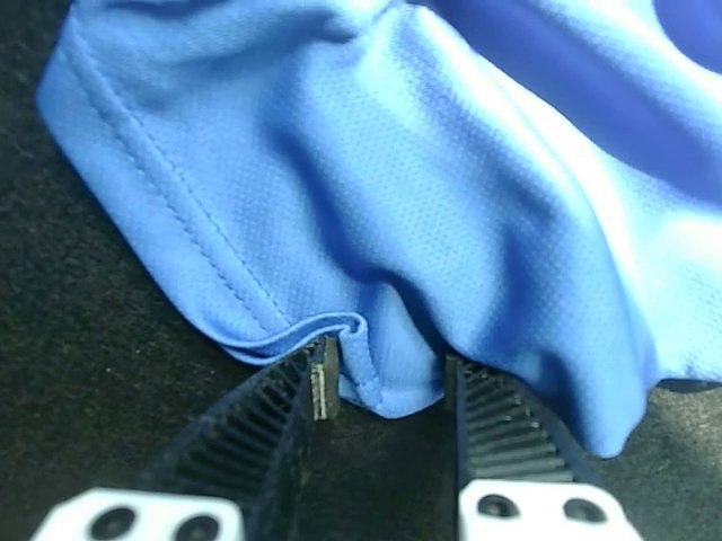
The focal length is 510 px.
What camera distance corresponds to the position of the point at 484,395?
0.350 feet

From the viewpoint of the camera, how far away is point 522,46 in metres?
0.109

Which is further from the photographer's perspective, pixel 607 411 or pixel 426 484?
pixel 426 484

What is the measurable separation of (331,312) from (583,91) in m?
0.076

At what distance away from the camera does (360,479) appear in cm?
14.6

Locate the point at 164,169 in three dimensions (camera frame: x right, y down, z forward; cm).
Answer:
(-4.3, -2.1, 11.5)

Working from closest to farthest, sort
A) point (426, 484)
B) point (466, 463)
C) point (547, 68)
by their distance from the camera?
point (466, 463) → point (547, 68) → point (426, 484)

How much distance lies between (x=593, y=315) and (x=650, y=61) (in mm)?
53

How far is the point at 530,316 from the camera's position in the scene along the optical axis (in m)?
0.112

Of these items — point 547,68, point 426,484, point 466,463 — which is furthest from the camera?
point 426,484

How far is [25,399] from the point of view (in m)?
0.135

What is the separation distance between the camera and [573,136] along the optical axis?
118 mm

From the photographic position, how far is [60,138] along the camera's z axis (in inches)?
4.41

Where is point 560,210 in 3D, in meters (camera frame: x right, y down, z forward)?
(0.042, -0.011, 0.105)

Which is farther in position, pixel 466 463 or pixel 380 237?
pixel 380 237

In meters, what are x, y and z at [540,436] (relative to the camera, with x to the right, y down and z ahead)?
(0.033, 0.031, 0.093)

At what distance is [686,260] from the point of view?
123 mm

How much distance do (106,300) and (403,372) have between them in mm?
76

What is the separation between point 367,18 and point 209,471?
9.1cm

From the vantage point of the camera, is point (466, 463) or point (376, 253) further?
point (376, 253)

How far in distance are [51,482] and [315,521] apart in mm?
74

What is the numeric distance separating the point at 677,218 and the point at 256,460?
0.356ft

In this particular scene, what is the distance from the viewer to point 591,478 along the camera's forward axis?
0.082m
